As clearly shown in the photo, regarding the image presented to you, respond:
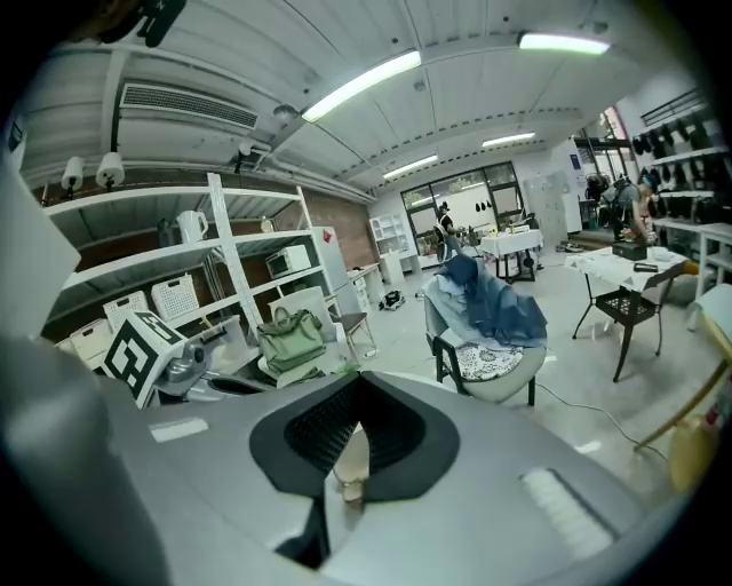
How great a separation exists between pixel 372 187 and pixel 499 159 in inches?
141.16

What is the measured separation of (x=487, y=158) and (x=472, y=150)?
57.2 cm

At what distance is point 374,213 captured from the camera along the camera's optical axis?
5.054m

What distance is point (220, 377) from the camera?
0.518 ft

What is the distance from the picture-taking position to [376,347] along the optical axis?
1.805 m

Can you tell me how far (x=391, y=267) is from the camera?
4416 mm

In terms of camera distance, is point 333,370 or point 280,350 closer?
point 333,370

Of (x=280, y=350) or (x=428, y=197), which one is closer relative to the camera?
(x=280, y=350)

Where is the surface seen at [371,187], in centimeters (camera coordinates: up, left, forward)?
(295.1, -20.3, 460.0)

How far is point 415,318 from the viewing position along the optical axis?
2194mm

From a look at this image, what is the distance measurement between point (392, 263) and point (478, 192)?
3127 millimetres

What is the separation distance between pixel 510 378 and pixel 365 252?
4.235m

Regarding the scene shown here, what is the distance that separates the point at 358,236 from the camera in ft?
14.228

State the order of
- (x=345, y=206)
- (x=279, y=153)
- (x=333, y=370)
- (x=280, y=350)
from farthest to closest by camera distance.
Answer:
(x=345, y=206) → (x=279, y=153) → (x=280, y=350) → (x=333, y=370)

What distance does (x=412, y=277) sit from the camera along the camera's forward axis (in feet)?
14.812

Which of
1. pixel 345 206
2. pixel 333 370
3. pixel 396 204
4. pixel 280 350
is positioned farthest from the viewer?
pixel 396 204

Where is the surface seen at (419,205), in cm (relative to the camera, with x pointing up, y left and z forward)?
(242.1, -159.9, 462.0)

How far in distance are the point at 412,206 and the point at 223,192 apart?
474.9 cm

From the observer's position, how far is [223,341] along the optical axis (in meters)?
0.933

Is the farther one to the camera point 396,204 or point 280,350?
point 396,204

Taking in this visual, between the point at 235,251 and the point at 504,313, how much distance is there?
172.2cm

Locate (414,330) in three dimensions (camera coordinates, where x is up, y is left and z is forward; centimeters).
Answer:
(-48.2, -58.4, 192.9)

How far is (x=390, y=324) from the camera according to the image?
226.5cm
